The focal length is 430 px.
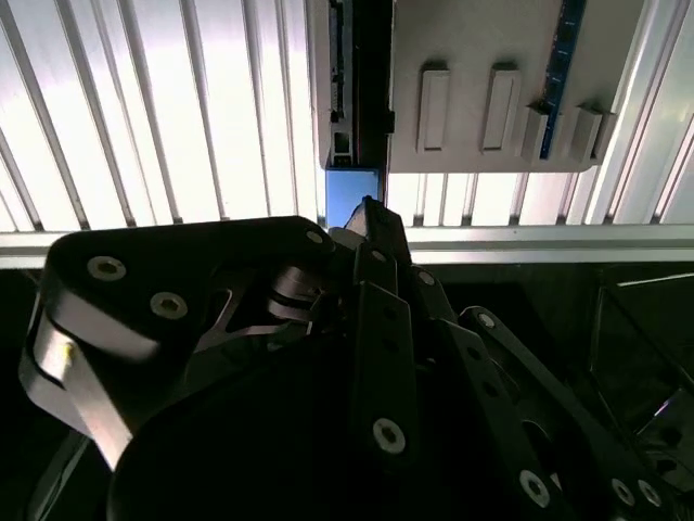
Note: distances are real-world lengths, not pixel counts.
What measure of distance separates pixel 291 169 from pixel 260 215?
48mm

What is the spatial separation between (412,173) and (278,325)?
23.7 centimetres

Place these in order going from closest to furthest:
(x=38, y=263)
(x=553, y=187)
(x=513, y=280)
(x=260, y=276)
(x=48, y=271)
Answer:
(x=48, y=271) < (x=260, y=276) < (x=553, y=187) < (x=38, y=263) < (x=513, y=280)

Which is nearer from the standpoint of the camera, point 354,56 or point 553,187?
point 354,56

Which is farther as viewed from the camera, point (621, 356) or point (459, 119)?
point (621, 356)

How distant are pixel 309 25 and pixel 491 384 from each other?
26.7cm

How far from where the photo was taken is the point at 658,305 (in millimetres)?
1228

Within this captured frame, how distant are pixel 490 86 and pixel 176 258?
26.4 cm

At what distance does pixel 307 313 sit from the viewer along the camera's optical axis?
0.112 m

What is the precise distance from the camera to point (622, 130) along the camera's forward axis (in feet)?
1.023

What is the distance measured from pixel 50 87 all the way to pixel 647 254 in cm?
48.7

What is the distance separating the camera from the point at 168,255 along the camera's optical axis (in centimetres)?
8.5

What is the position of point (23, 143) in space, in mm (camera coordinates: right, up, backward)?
(-242, 86, -319)

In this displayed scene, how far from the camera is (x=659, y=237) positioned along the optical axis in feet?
1.181

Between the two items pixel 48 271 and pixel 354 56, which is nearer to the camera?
pixel 48 271

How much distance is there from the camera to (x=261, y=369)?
7.8 centimetres

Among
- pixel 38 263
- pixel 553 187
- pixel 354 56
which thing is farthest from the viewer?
pixel 38 263

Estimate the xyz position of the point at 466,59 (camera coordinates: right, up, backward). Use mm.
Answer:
(79, 130, -279)

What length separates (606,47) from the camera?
10.87 inches

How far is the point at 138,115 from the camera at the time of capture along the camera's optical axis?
1.012ft

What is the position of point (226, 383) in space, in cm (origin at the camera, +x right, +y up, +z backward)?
(-2.0, -2.1, -7.2)

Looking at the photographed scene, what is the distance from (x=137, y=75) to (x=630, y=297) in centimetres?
131.1

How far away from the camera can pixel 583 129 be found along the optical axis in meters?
0.291
